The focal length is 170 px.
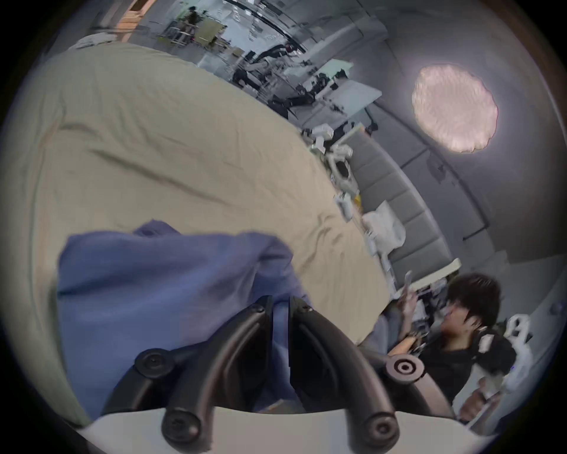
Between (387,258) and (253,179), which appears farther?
(387,258)

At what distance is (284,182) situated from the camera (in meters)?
0.395

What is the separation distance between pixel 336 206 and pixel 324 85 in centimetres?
247.3

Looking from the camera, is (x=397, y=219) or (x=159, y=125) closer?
(x=159, y=125)

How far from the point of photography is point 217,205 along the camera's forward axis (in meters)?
0.213

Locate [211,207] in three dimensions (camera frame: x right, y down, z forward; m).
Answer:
(-0.094, -0.027, 0.203)

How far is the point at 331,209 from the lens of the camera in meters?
0.548

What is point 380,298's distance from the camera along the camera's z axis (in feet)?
1.532

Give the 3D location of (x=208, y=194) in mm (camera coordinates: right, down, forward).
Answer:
(-103, -46, 210)

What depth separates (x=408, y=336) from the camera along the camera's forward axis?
1.641 feet

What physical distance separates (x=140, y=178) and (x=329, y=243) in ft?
1.278

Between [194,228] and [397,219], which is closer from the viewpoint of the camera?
[194,228]

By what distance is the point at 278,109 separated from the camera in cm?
211.7

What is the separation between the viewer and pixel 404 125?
483.1 centimetres

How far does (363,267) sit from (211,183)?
0.490 metres

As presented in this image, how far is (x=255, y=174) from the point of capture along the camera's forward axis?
321mm

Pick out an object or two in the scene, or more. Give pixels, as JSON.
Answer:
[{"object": "soft blue-violet cotton short-sleeved shirt", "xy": [159, 295]}]

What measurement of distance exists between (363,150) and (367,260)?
844mm
